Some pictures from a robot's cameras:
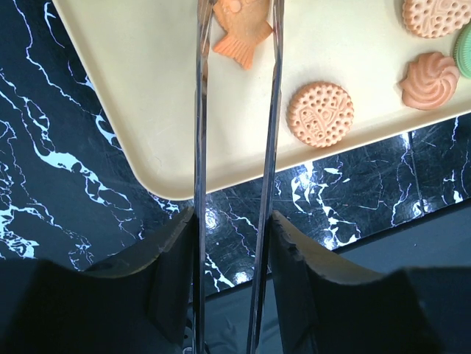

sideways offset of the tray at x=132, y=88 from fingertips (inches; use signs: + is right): -3
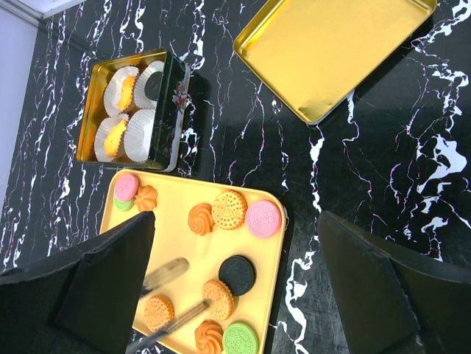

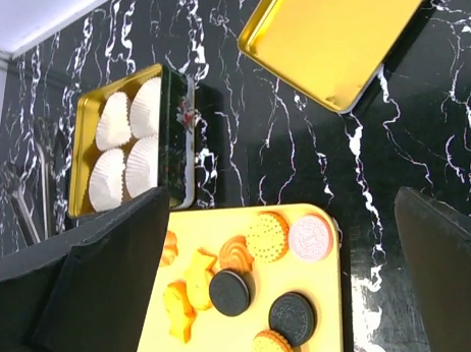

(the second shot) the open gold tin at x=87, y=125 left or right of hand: left
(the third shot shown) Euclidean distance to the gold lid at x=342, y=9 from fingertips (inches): 12
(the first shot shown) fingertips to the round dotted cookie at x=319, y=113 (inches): 4
